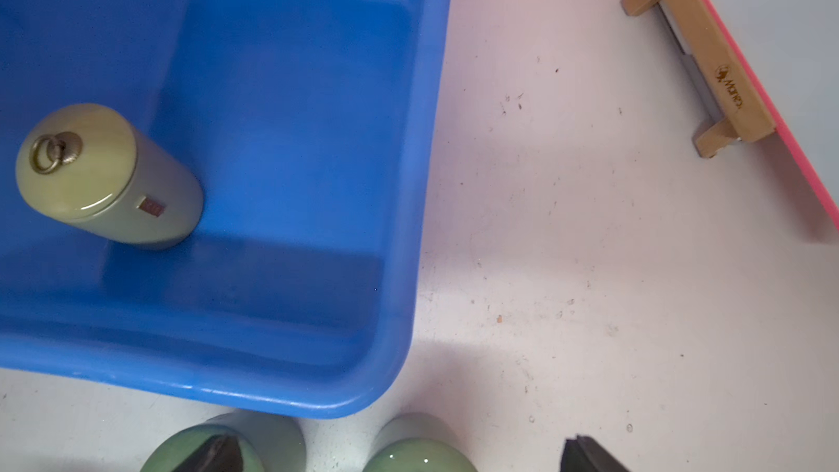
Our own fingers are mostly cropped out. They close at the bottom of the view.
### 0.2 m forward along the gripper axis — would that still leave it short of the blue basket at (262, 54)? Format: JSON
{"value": true}

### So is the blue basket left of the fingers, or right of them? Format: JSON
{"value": "left"}

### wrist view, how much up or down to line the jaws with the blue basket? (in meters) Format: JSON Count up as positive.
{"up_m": 0.101}

